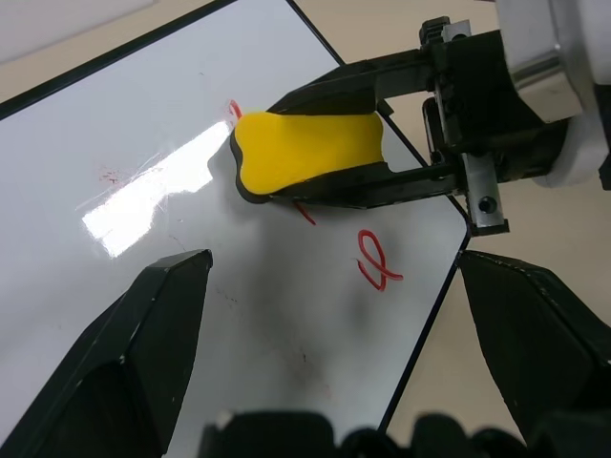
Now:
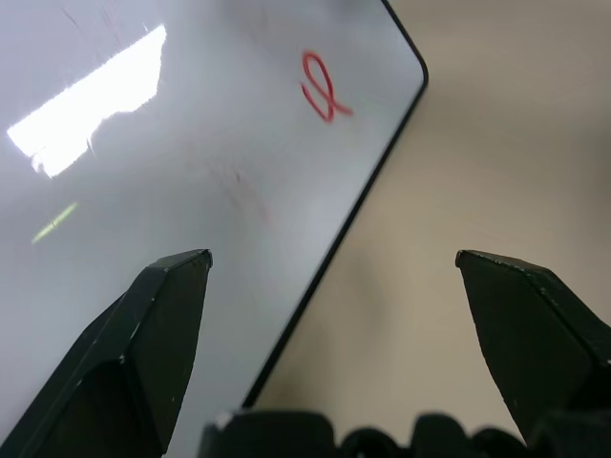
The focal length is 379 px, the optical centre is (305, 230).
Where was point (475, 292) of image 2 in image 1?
on the gripper
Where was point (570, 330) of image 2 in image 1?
on the gripper
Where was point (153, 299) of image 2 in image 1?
on the gripper
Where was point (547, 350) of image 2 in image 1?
on the gripper
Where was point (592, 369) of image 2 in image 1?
on the gripper
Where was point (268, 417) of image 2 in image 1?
on the gripper
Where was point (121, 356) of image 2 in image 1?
on the gripper
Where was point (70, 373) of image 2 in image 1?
on the gripper
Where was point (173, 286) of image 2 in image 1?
on the gripper
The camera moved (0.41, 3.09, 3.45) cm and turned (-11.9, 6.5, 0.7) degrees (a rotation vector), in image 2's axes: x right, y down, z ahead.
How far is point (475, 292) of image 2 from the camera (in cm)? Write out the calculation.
Match in image 1: it moves with the camera, so can't triangulate
Depth by eye: about 9.7 cm
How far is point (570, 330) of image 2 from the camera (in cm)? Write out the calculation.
Match in image 1: it moves with the camera, so can't triangulate
Depth by eye: about 6.4 cm
